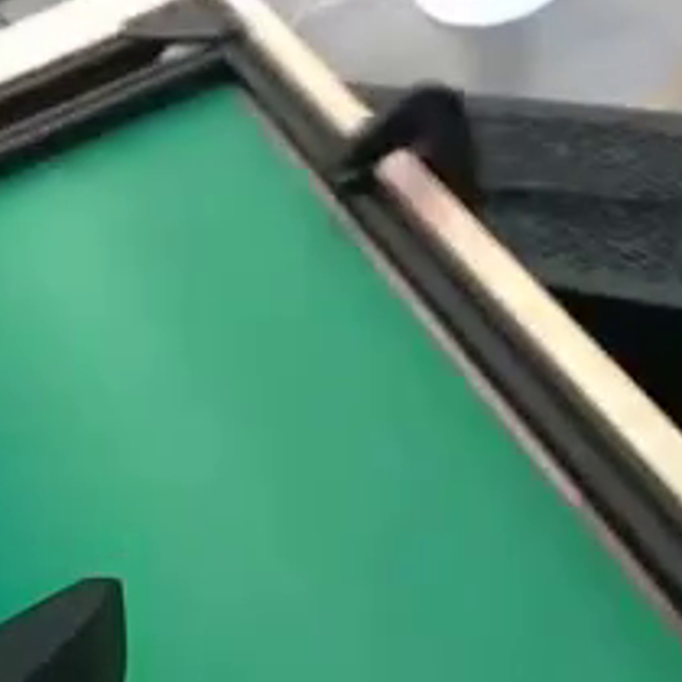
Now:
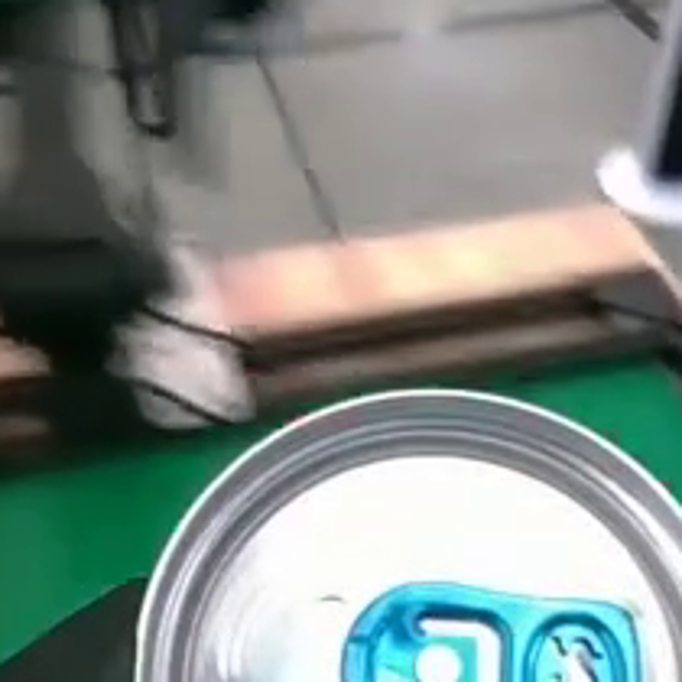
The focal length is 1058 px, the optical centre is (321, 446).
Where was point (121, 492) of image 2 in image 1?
out of view
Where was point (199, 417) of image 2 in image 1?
out of view
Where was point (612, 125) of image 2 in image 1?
out of view
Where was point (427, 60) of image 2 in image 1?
out of view
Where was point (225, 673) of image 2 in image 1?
out of view
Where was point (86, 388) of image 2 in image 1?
out of view
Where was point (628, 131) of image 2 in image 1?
out of view
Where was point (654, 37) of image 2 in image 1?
out of view
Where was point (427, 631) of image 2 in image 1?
out of view
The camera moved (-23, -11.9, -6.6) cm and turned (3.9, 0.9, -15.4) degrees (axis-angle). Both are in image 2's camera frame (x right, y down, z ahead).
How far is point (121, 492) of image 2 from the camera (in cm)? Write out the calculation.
Same point in image 1: out of view, so can't triangulate
Estimated depth: about 59.9 cm
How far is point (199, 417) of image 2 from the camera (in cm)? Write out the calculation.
Same point in image 1: out of view, so can't triangulate
Estimated depth: about 62.1 cm
